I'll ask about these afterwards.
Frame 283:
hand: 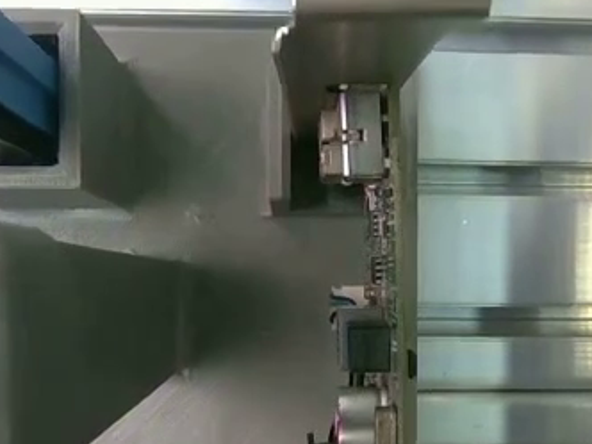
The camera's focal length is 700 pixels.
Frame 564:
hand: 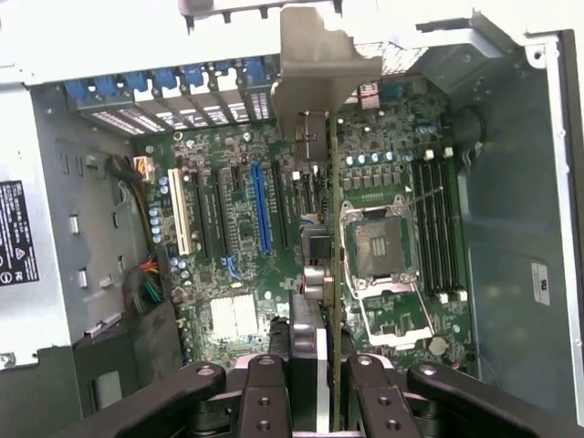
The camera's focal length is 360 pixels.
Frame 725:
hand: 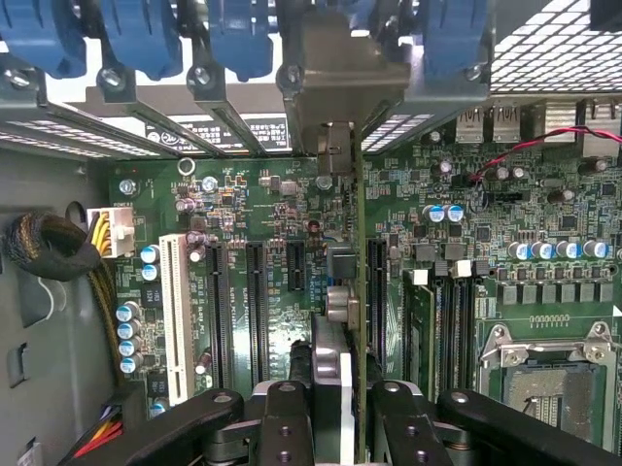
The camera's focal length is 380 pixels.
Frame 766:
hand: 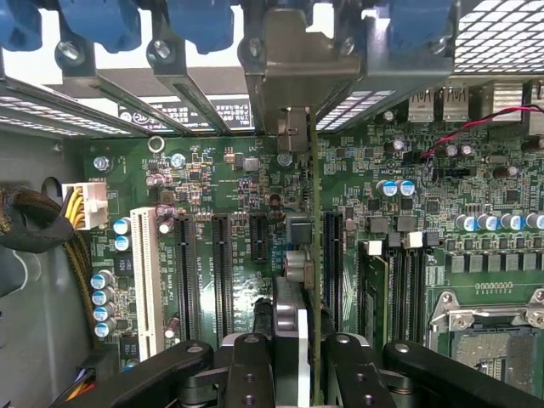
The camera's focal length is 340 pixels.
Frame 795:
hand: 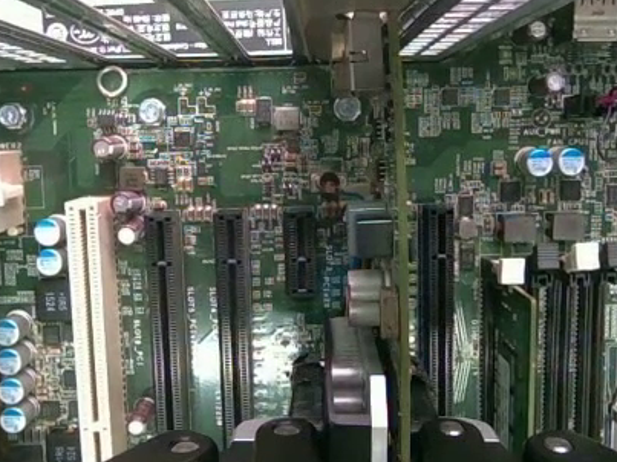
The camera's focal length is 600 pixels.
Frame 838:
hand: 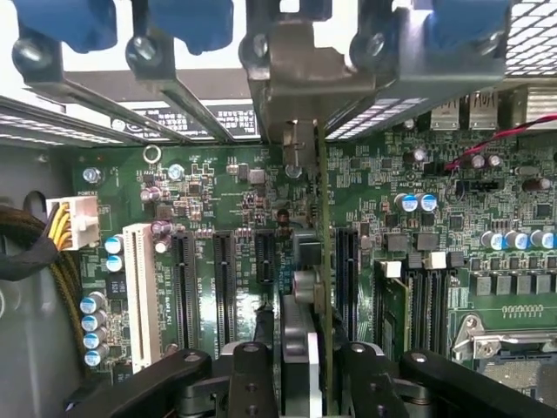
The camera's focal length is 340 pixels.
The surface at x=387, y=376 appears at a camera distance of 8.7 cm.
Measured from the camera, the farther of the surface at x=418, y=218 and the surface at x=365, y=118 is the surface at x=418, y=218.
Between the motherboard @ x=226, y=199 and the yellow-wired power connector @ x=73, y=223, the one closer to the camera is the yellow-wired power connector.
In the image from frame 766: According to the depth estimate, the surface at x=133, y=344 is 18.7 cm from the camera.
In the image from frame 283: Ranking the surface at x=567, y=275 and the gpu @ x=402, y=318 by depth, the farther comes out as the surface at x=567, y=275.
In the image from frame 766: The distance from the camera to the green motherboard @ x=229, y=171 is 18.3 cm.
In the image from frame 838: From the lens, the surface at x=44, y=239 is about 13.4 cm away.
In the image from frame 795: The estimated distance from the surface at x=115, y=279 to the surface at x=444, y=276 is 9.9 cm.
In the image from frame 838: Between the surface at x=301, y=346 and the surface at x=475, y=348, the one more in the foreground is the surface at x=301, y=346.
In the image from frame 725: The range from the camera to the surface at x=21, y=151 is 14.3 cm.
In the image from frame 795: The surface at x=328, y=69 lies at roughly 17.7 cm from the camera.
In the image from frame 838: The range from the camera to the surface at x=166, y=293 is 17.4 cm.
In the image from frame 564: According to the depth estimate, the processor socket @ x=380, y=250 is 37.4 cm from the camera.
